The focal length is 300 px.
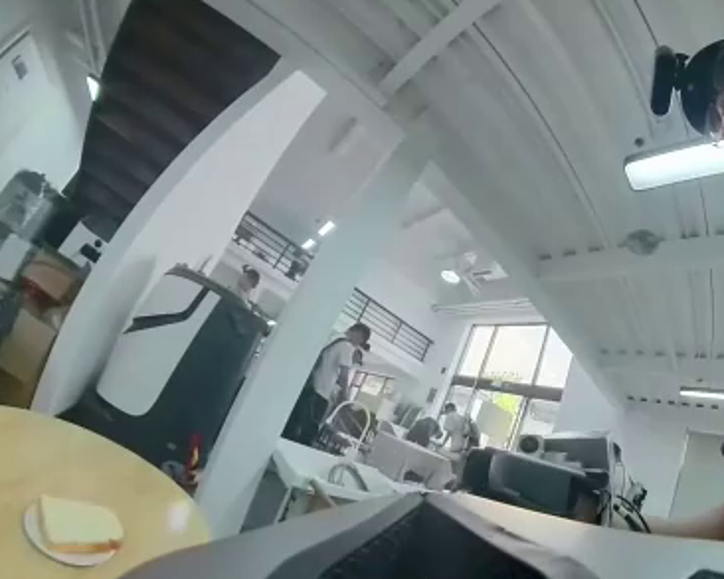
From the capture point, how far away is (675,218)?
131.6 cm

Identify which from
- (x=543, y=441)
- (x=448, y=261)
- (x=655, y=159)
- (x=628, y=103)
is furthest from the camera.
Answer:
(x=448, y=261)

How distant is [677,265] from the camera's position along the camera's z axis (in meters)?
1.354

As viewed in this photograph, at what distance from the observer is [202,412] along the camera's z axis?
1469 millimetres

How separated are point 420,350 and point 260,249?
14.768ft

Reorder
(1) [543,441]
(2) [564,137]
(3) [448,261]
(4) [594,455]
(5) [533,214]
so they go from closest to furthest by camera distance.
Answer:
(4) [594,455], (1) [543,441], (2) [564,137], (5) [533,214], (3) [448,261]

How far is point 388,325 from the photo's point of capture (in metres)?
7.075

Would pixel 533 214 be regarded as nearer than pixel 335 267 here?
No

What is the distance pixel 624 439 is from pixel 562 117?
511.4cm

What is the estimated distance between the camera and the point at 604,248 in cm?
189.1

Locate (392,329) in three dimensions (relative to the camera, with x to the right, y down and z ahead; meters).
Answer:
(0.721, 0.944, 7.124)

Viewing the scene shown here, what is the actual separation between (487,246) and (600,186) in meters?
0.960

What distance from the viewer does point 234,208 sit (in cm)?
330.7

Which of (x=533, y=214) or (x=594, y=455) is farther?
(x=533, y=214)

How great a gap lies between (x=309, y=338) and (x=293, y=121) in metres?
2.444

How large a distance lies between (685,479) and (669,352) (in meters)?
2.561

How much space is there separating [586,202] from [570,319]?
150.0cm

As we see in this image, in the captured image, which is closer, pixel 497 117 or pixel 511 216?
pixel 497 117

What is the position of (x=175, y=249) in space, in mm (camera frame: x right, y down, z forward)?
(-1294, -300, 2013)

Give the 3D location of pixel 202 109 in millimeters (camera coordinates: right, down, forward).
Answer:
(-1254, -1397, 2152)

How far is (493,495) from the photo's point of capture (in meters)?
0.139

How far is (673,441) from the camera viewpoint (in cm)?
267.1

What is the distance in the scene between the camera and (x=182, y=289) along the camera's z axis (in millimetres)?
1565
